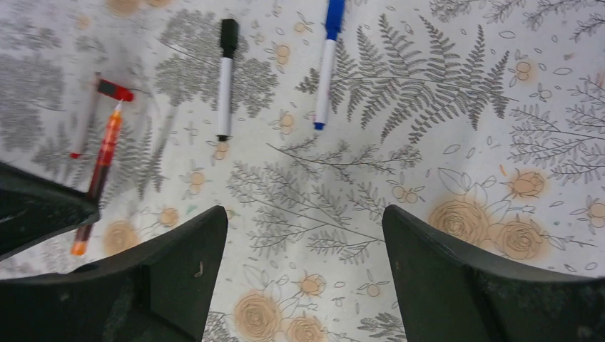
Listing them left to right as the camera sees them, which should I name first, the red pen at pixel (x=114, y=124) or the blue-capped white pen at pixel (x=328, y=58)?
The red pen
If the red pen at pixel (x=114, y=124) stays put and the blue-capped white pen at pixel (x=328, y=58) is nudged sideways toward it, is the blue-capped white pen at pixel (x=328, y=58) nudged right or left?
Left
